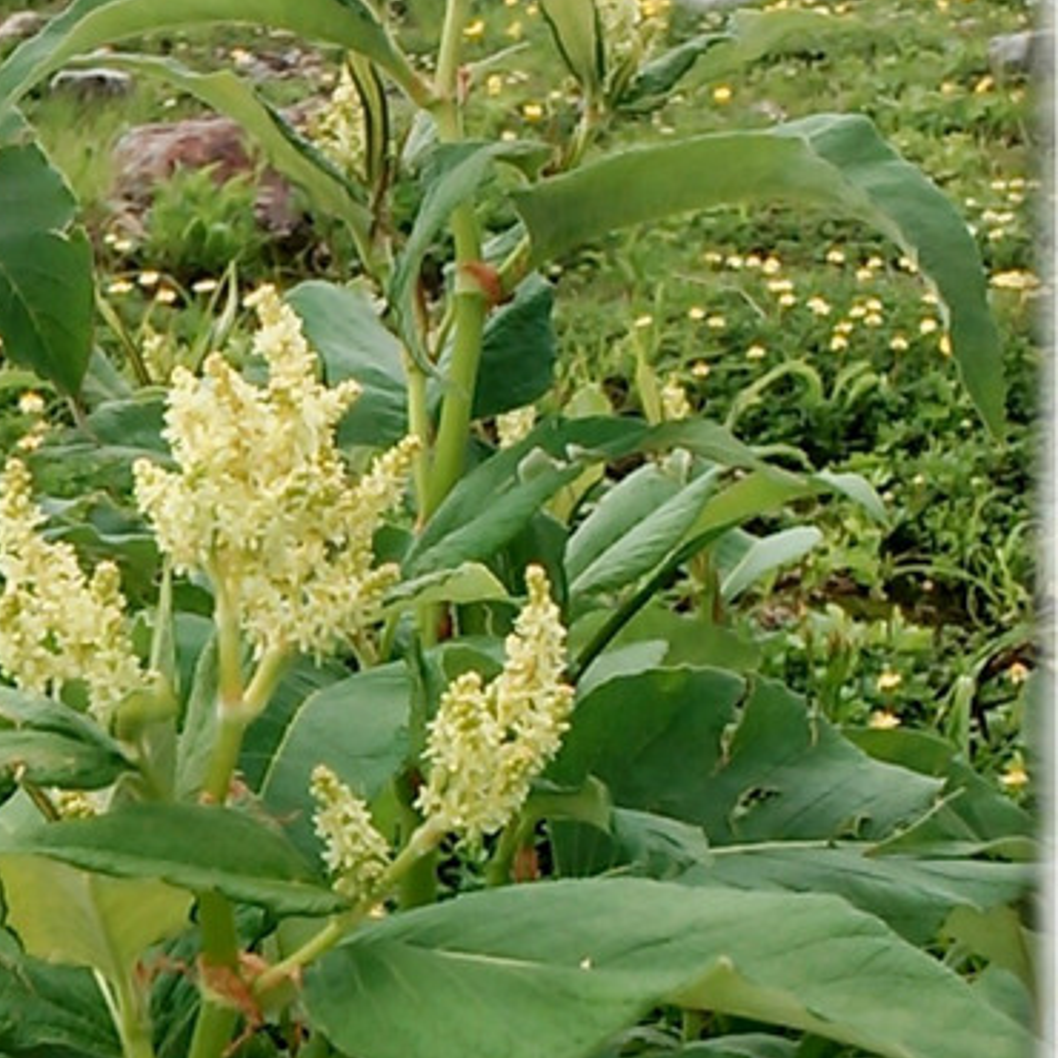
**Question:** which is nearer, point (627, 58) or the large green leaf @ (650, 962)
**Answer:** the large green leaf @ (650, 962)

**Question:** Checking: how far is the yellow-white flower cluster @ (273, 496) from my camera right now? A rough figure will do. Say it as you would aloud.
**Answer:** one hundred centimetres

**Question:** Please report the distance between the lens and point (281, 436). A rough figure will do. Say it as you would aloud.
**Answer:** one hundred centimetres

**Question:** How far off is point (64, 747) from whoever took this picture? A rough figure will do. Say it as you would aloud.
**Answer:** one hundred one centimetres

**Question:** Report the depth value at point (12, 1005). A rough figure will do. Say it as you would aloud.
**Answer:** one hundred twelve centimetres

